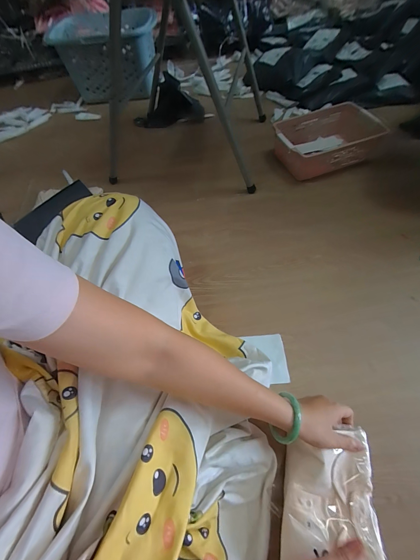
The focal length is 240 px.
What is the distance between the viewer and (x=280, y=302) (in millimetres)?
572

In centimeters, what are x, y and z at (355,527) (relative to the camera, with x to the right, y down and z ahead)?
(20.1, 34.1, 33.2)

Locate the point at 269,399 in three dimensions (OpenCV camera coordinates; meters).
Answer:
(0.081, 0.165, 0.331)

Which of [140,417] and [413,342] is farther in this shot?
[413,342]

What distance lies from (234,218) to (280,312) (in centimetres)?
31.0

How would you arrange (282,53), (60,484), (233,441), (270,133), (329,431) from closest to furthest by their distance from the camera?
(60,484)
(329,431)
(233,441)
(270,133)
(282,53)

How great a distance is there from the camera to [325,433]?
348mm

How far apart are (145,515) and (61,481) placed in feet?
0.360

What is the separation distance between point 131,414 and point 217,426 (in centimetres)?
13.9

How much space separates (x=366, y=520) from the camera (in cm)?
33.9

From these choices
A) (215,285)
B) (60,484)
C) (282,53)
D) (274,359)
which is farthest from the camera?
(282,53)

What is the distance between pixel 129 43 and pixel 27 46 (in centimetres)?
70.6

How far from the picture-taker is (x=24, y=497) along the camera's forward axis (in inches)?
10.30

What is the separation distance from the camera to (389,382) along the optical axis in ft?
1.551

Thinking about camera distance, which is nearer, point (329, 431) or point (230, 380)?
point (230, 380)

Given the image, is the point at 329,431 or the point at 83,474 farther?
the point at 329,431

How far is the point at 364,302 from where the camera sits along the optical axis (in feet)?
1.847

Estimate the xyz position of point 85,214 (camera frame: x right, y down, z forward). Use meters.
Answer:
(-0.225, -0.119, 0.437)

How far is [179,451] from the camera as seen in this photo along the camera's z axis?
33.9 centimetres

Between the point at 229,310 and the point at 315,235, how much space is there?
1.056 ft

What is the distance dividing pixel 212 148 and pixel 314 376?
2.583ft

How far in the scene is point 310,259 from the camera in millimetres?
626

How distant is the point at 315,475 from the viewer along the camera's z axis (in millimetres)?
357
